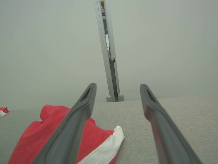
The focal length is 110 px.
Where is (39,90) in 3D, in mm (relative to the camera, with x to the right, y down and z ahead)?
(-508, 59, 853)

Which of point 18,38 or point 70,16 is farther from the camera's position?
point 18,38

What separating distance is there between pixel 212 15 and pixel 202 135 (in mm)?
711

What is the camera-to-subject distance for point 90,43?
0.704 m

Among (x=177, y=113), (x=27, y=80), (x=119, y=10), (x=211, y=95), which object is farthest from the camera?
(x=27, y=80)

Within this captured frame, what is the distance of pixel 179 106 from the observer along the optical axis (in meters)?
0.363

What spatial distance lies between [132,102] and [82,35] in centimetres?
51.5

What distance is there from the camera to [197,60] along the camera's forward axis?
2.133 ft

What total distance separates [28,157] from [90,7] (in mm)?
716

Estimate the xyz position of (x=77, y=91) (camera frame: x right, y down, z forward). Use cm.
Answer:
(-22.6, 7.1, 82.7)

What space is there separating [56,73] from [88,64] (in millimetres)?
238

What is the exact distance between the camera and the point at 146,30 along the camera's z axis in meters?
0.639

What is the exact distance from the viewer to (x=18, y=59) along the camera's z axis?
78.9 cm

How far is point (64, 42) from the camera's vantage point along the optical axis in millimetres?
720

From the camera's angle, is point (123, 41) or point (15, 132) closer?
point (15, 132)

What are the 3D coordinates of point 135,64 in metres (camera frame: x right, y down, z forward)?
(0.176, -0.114, 0.720)

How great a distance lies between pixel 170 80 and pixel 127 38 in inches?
16.03

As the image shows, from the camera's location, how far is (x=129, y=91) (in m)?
0.792

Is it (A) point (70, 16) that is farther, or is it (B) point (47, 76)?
(B) point (47, 76)

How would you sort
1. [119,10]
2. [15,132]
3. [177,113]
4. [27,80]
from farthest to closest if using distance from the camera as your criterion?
1. [27,80]
2. [119,10]
3. [15,132]
4. [177,113]

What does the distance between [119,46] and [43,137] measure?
0.629 metres

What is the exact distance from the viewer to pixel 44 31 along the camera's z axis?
71.2 centimetres

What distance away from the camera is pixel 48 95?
2.825 feet
